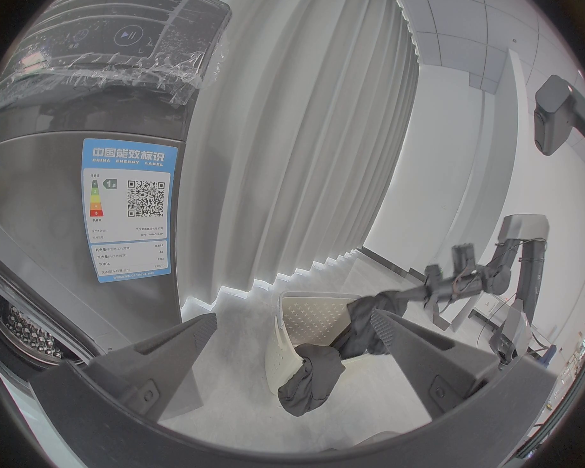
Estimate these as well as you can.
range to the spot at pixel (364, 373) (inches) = 24.2
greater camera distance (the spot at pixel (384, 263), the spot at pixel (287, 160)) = spot at pixel (384, 263)
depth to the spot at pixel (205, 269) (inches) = 26.4
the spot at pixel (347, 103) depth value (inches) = 29.5
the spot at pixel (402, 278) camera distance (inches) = 71.7
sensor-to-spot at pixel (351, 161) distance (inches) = 40.0
